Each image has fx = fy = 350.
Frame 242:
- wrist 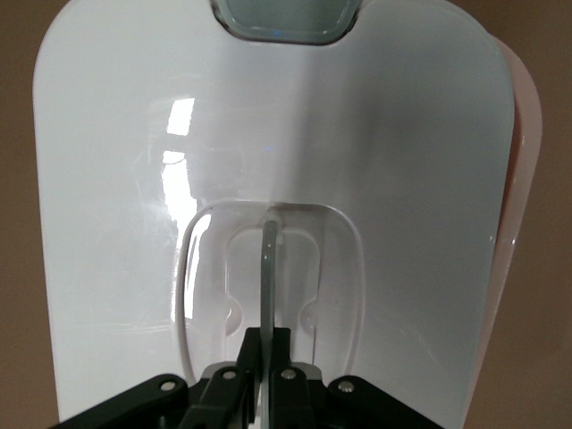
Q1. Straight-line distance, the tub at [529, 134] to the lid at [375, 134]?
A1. 0.102 meters.

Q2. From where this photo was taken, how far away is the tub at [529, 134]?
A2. 0.212 meters.

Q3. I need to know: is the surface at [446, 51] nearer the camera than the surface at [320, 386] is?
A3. No.

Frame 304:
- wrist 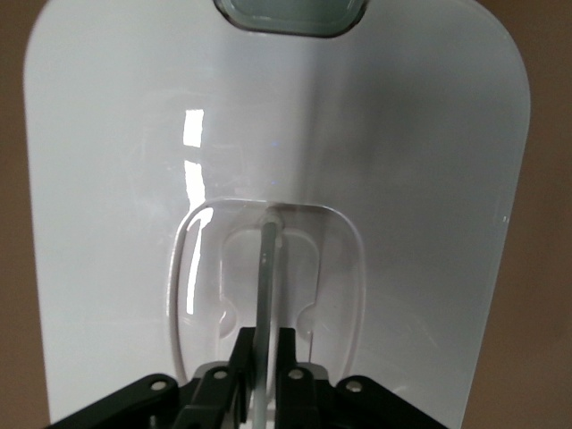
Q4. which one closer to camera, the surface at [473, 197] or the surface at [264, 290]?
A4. The surface at [264, 290].

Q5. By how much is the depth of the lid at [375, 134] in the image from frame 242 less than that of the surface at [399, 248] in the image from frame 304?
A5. 0.032 meters.

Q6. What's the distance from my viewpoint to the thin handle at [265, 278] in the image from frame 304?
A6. 0.178 meters.

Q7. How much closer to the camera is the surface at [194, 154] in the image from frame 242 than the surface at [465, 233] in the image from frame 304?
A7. 0.034 meters.

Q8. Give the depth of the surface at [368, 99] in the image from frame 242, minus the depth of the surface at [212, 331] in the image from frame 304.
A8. -0.041 meters.

